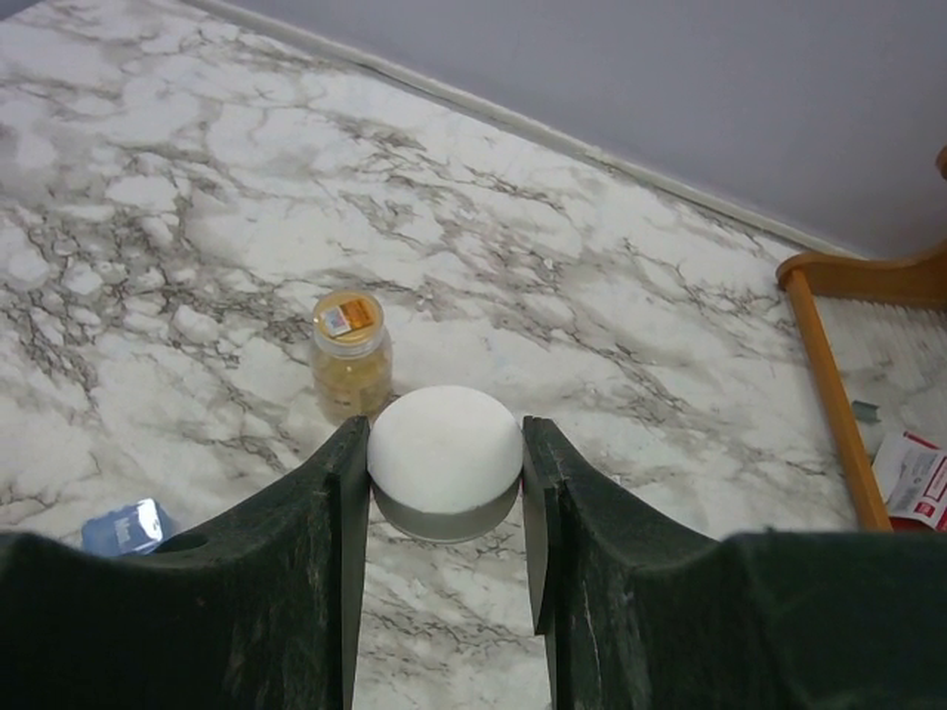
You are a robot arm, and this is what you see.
<question>Is the lid at (346, 317) more than 2 inches in width? Answer yes or no.</question>
<answer>No.</answer>
<question>I need the actual distance from the blue pill box at (136, 528) to the lid at (346, 317), not the on-screen one.</question>
<answer>6.4 inches.</answer>
<question>Guess how far the lid at (346, 317) is from the lens.</question>
<answer>12.7 inches.</answer>
<question>Give the depth of the blue pill box at (136, 528) relative to the camera.</question>
<answer>12.4 inches.</answer>
